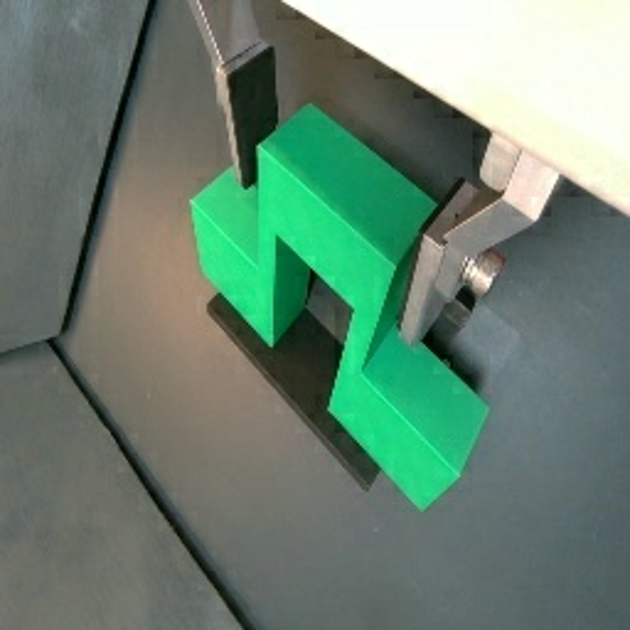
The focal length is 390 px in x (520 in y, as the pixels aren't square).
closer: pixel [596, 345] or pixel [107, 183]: Pixel [596, 345]
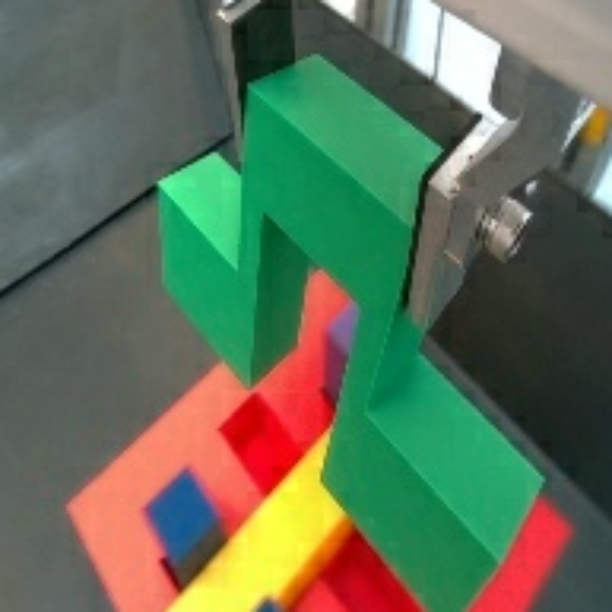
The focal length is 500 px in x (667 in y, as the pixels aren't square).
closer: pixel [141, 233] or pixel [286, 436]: Pixel [286, 436]
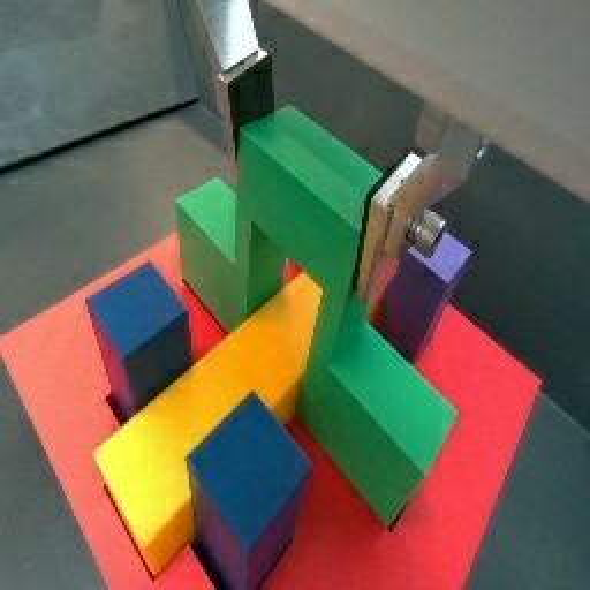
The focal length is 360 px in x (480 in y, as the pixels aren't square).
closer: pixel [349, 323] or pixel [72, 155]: Pixel [349, 323]
